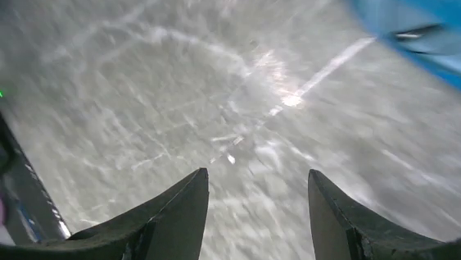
left/right shift for the blurred case at pixel 458,9:
11 centimeters to the right.
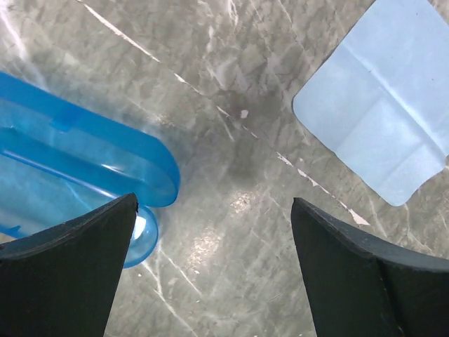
left/right shift for the blue translucent case at pixel 71,161:
11 centimeters to the left.
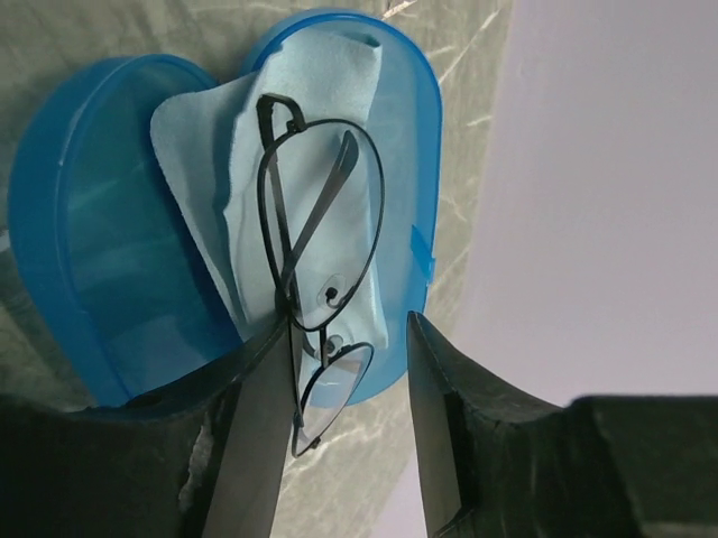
left/right shift for the open blue case at pixel 80,258:
6 centimeters to the left.
